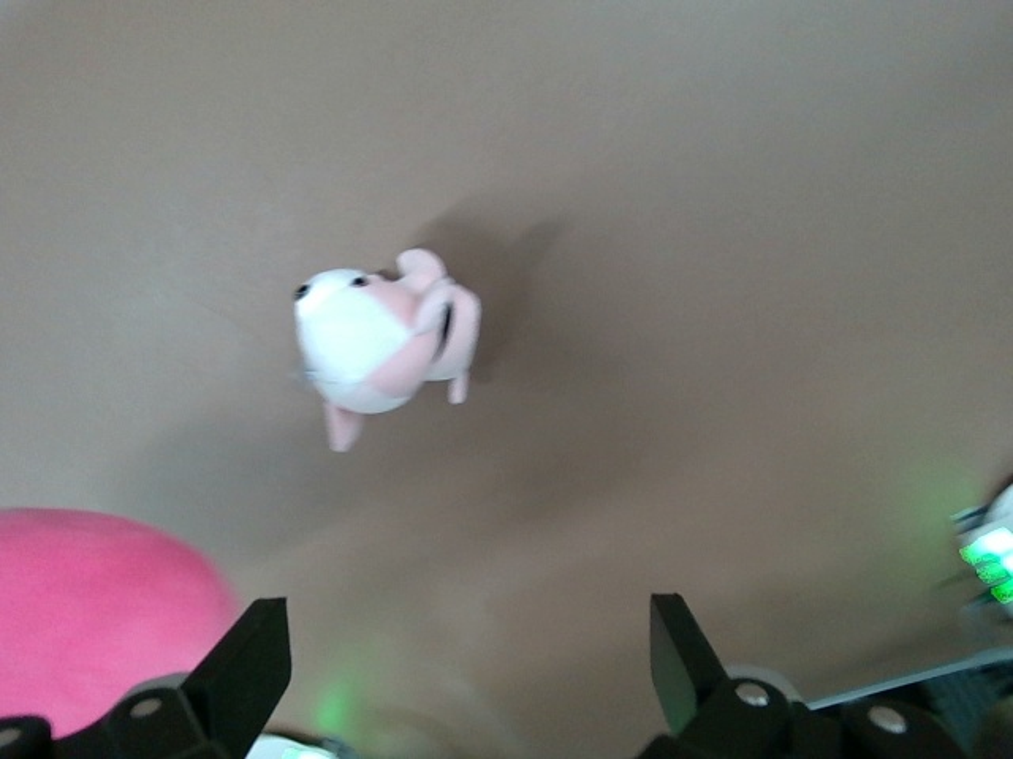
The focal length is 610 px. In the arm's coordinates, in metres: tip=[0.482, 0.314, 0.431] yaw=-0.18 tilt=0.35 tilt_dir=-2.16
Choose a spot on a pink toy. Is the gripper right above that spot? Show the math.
Pink toy: pixel (377, 336)
Where the gripper would land: (562, 246)
Offset right in the picture: about -0.124 m
Offset up in the picture: about -0.034 m
Picture right, in the arm's axes = (cos(yaw), sin(yaw)) = (cos(-0.18), sin(-0.18)) = (0.984, -0.179)
Picture up, in the arm's axes = (-sin(yaw), cos(yaw)) = (0.179, 0.984)
Move = offset right * picture right + offset up * picture up = -0.124 * (0.984, -0.179) + (-0.034) * (0.179, 0.984) = (-0.128, -0.011) m
Target = tip + move = (0.482, 0.314) + (-0.128, -0.011) = (0.354, 0.303) m
Distance to move = sqrt((-0.128)^2 + (-0.011)^2) = 0.128 m
Lined up (within 0.02 m)? 0.128 >= 0.02, so no
